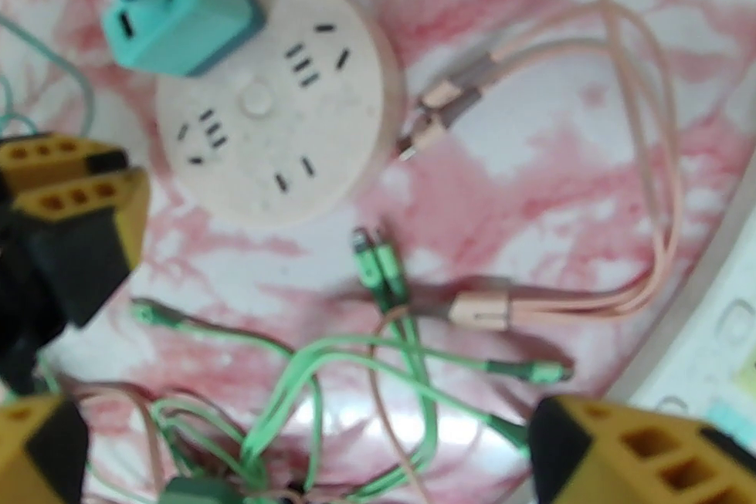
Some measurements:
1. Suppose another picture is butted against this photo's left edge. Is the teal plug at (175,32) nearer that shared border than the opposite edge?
yes
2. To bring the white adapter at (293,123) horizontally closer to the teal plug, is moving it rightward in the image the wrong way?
yes
